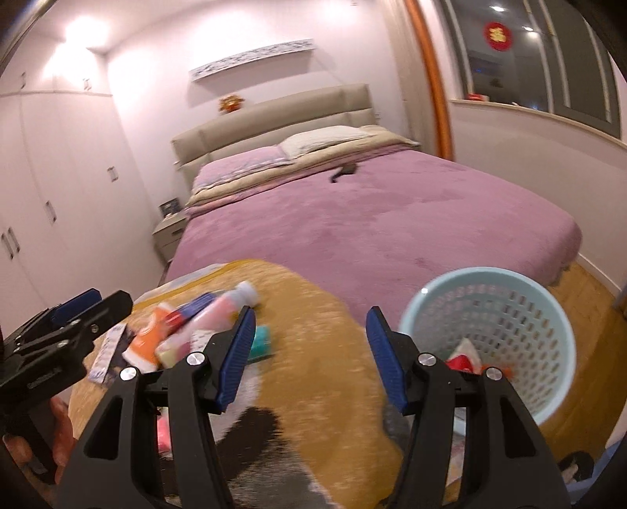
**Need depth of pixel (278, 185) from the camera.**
1525 millimeters

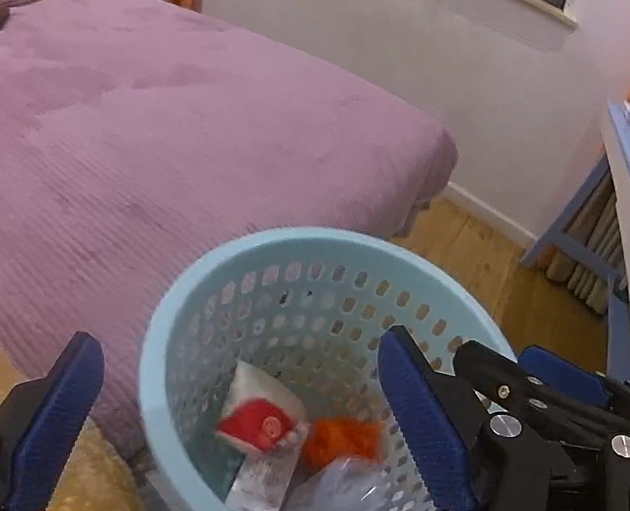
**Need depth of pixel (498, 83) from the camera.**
1545 millimeters

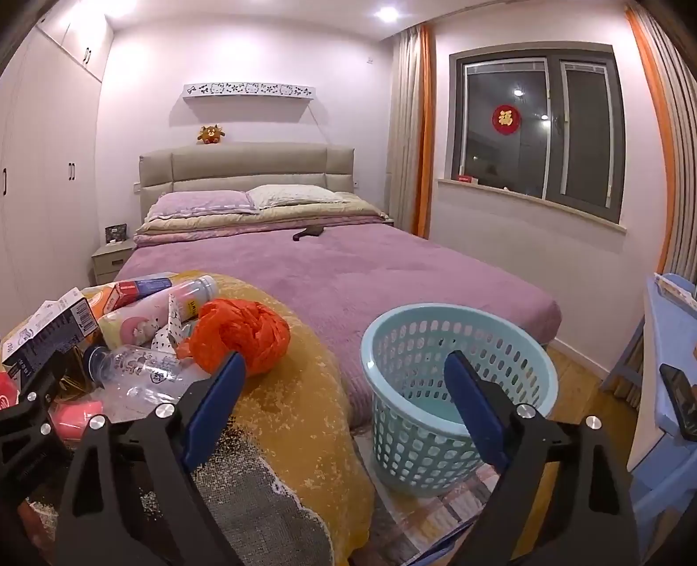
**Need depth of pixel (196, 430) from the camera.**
65 millimeters

